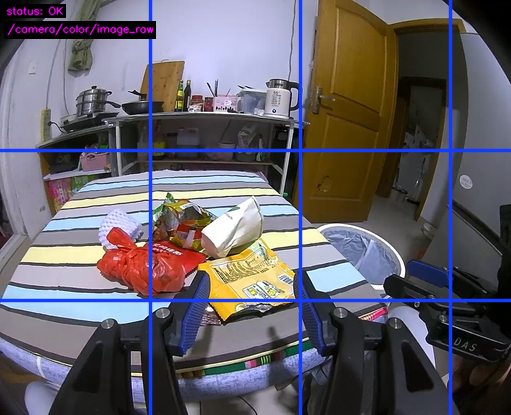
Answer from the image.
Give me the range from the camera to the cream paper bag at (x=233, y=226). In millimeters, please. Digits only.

245

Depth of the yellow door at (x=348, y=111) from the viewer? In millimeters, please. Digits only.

1068

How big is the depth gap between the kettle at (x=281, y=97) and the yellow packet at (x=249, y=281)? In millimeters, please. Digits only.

680

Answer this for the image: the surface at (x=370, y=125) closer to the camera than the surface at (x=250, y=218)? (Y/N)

N

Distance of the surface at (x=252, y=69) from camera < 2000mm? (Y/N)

Y

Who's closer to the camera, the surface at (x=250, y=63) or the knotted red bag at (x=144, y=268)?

knotted red bag at (x=144, y=268)

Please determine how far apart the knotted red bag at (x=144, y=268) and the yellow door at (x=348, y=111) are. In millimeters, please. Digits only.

1423

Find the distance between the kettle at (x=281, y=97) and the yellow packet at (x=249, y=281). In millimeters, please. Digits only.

1021

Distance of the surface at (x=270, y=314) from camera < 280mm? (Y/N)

Y

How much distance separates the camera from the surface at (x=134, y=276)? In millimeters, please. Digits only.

170

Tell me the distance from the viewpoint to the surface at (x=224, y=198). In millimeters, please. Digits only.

449

